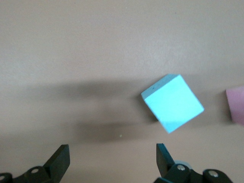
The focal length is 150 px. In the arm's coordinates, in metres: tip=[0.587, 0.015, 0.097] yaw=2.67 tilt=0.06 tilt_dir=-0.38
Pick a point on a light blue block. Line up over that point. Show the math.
Light blue block: at (172, 102)
Going straight down, the gripper lands at: (119, 118)
Gap right in the image ≈ 0.078 m
Gap up in the image ≈ 0.040 m
Image right, in the arm's axes = (cos(yaw), sin(yaw)) = (cos(2.67), sin(2.67)) = (-0.891, 0.454)
Image up, in the arm's axes = (-sin(yaw), cos(yaw)) = (-0.454, -0.891)
Move = gap right · image right + gap up · image up = 0.078 · (-0.891, 0.454) + 0.040 · (-0.454, -0.891) = (-0.088, 0.000) m
New position = tip + move = (0.587, 0.015) + (-0.088, 0.000) = (0.499, 0.015) m
Length of the move = √((-0.088)² + 0.000²) = 0.088 m
Lined up already (within 0.02 m)? 0.088 ≥ 0.02, so no
